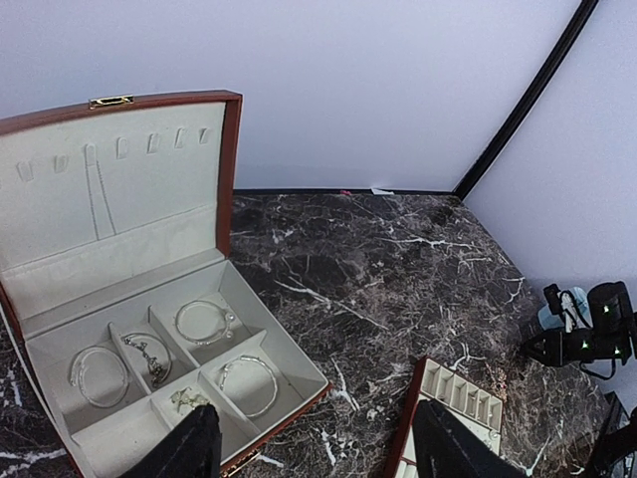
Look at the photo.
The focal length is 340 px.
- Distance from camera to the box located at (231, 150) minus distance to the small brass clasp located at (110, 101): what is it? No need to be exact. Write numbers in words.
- ten centimetres
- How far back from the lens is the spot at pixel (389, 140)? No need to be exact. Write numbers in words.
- sixty-five centimetres
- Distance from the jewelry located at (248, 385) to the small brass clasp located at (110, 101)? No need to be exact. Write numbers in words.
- twenty-nine centimetres
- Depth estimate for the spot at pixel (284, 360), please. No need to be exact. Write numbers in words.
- thirty-three centimetres
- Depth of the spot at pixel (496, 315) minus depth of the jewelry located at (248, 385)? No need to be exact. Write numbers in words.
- twenty-five centimetres
